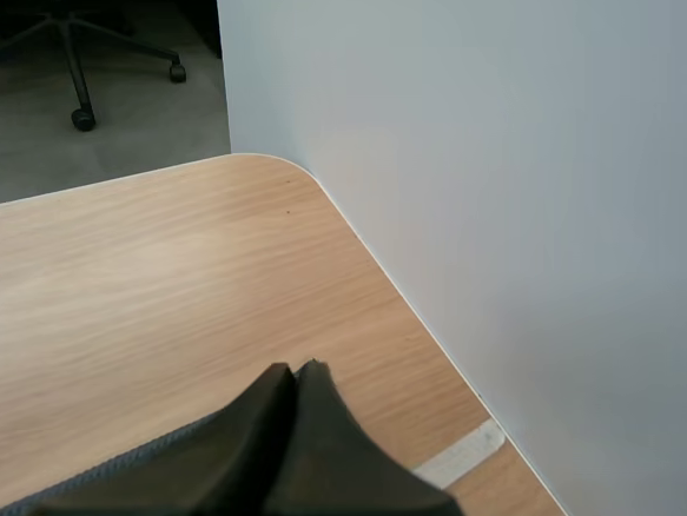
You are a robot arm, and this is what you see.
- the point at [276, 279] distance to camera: 232 mm
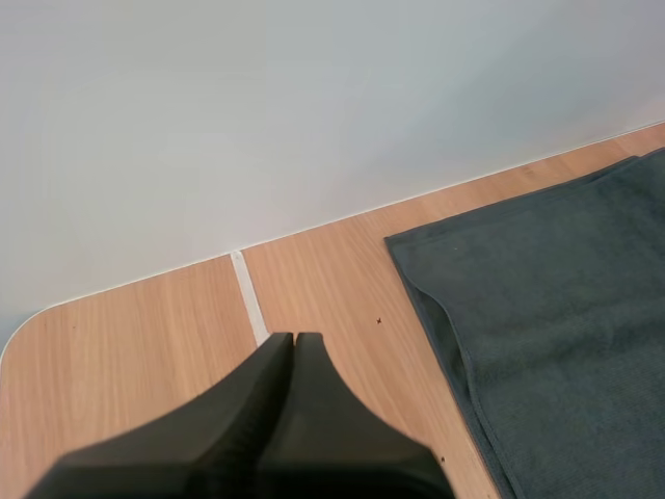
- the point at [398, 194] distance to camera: 426 mm
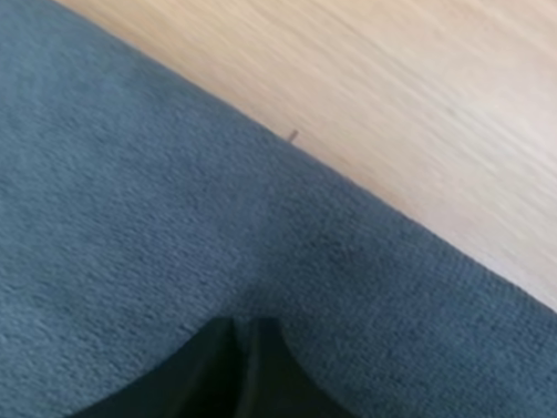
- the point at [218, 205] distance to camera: 131 mm
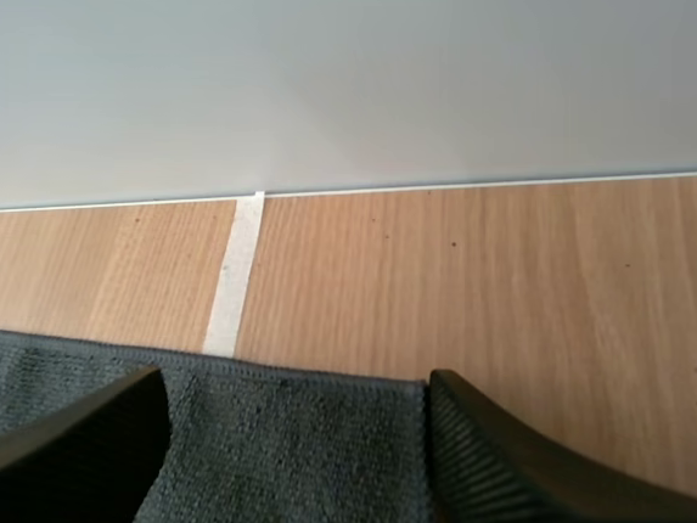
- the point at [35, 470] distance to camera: 69 mm
